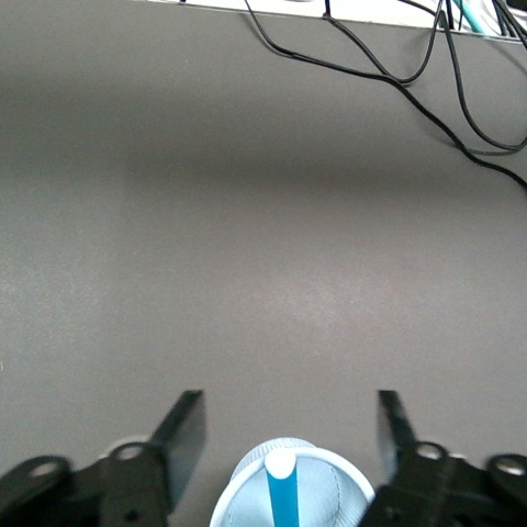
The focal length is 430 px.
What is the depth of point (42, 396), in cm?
29.4
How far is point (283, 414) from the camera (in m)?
0.314
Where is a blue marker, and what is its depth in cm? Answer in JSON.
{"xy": [280, 461], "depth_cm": 19.7}
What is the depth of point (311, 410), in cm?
31.8
